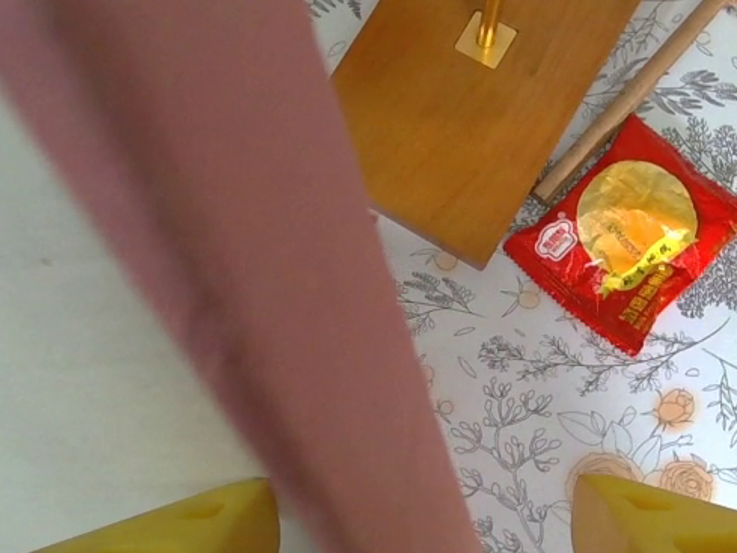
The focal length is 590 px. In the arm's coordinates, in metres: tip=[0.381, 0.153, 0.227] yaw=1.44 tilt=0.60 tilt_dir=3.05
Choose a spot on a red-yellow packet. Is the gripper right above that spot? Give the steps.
Red-yellow packet: pixel (641, 228)
Where the gripper would land: (433, 418)
Error right in the picture ≈ 0.106 m
Error up in the picture ≈ 0.092 m
Picture right, in the arm's axes = (cos(yaw), sin(yaw)) = (cos(1.44), sin(1.44)) = (0.130, 0.991)
Picture up, in the arm's axes = (-sin(yaw), cos(yaw)) = (-0.991, 0.130)
Move = error right × picture right + error up × picture up = 0.106 × (0.130, 0.991) + 0.092 × (-0.991, 0.130) = (-0.077, 0.117) m
Goal = tip + move = (0.381, 0.153) + (-0.077, 0.117) = (0.304, 0.270) m
Length of the move = √((-0.077)² + 0.117²) = 0.140 m
Lined up (within 0.02 m)? 0.140 ≥ 0.02, so no
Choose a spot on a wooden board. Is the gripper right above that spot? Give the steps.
Wooden board: pixel (455, 137)
Where the gripper would land: (433, 418)
Error right in the picture ≈ 0.015 m
Error up in the picture ≈ 0.141 m
Picture right, in the arm's axes = (cos(yaw), sin(yaw)) = (cos(1.44), sin(1.44)) = (0.130, 0.991)
Picture up, in the arm's axes = (-sin(yaw), cos(yaw)) = (-0.991, 0.130)
Move = error right × picture right + error up × picture up = 0.015 × (0.130, 0.991) + 0.141 × (-0.991, 0.130) = (-0.138, 0.033) m
Goal = tip + move = (0.381, 0.153) + (-0.138, 0.033) = (0.243, 0.186) m
Length of the move = √((-0.138)² + 0.033²) = 0.142 m
Lined up (within 0.02 m)? 0.142 ≥ 0.02, so no
